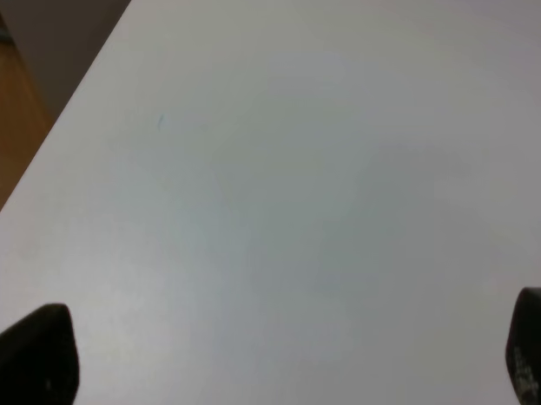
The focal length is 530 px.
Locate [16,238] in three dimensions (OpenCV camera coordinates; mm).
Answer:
(-184, 26, 385)

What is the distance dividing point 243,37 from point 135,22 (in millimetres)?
103

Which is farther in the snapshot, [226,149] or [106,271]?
[226,149]

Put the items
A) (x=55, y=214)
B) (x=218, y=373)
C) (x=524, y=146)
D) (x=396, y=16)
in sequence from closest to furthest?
(x=218, y=373), (x=55, y=214), (x=524, y=146), (x=396, y=16)

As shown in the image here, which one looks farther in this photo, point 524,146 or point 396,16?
point 396,16

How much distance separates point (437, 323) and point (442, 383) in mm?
40

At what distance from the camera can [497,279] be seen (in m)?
0.392

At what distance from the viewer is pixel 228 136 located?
444 millimetres

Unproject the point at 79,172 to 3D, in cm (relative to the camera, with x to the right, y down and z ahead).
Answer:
(-15.0, -2.4, 41.7)

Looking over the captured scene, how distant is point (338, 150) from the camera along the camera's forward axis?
444 mm

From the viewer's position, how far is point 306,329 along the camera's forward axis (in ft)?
1.191

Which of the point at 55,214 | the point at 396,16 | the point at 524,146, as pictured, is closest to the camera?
the point at 55,214

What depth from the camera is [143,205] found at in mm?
405

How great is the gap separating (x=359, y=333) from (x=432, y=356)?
50 mm

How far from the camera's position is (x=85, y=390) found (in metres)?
0.335

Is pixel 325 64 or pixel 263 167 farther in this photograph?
pixel 325 64

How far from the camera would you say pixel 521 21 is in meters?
0.543

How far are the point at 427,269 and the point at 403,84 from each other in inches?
7.25

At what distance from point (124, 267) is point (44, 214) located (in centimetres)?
7.6

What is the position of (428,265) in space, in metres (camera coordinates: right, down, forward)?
(0.117, 0.047, 0.394)

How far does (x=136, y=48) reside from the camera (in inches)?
19.21

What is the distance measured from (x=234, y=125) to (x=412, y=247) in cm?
17.8

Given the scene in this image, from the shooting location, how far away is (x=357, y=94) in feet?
1.567
